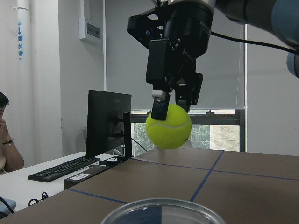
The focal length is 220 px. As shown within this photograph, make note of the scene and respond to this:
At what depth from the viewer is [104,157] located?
1517mm

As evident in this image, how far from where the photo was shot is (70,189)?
722 mm

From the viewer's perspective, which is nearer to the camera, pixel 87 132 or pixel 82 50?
pixel 87 132

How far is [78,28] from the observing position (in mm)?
2490

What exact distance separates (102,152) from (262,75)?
1.881 m

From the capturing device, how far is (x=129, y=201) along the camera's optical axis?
62.8cm

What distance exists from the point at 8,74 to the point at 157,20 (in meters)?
2.548

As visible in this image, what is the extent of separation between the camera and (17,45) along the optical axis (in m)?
2.290

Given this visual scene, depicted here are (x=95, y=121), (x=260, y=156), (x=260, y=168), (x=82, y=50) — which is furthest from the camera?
(x=82, y=50)

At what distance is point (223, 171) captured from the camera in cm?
87.6

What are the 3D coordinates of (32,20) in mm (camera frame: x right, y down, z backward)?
(-1270, -1003, -2333)

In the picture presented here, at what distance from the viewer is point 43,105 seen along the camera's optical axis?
7.639ft

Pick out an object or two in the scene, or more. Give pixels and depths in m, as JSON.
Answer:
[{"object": "ball", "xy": [168, 126], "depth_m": 0.304}]

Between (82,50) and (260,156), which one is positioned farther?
(82,50)

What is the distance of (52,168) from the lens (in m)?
1.229

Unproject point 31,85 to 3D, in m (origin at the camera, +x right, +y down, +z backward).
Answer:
(-1.273, -0.300, -2.337)

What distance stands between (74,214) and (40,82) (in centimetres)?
211.9

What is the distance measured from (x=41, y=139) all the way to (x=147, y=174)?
6.238 feet
